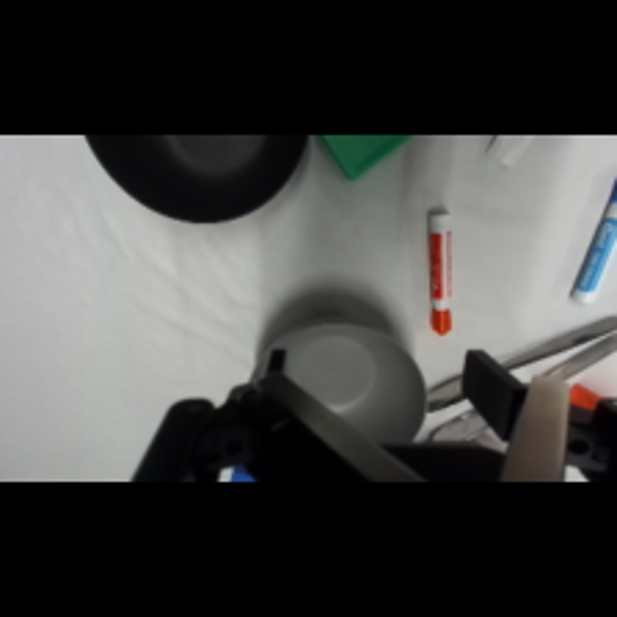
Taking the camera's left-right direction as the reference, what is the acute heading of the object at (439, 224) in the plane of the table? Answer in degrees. 82 deg
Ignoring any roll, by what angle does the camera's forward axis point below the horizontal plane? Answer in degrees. 70 deg
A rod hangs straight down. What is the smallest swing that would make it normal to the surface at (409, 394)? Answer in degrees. 63 deg
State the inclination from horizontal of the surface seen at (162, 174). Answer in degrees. 59 deg
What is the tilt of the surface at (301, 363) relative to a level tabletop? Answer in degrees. 3 deg
